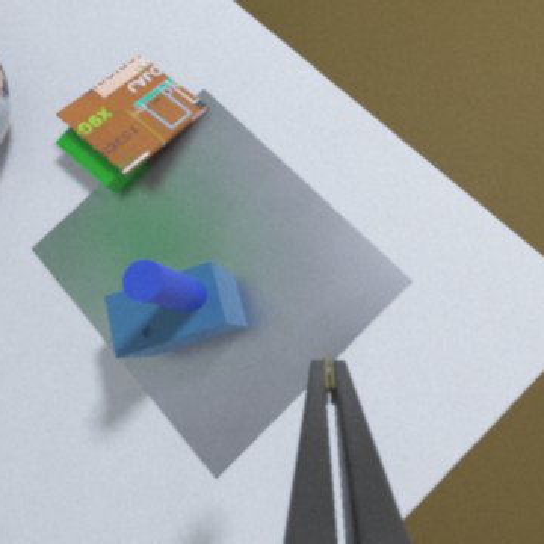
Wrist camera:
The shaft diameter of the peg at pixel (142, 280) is 0.9 inches.
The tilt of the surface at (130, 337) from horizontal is 0 deg.
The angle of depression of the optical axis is 74 deg.
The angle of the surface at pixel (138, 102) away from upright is 78 deg.
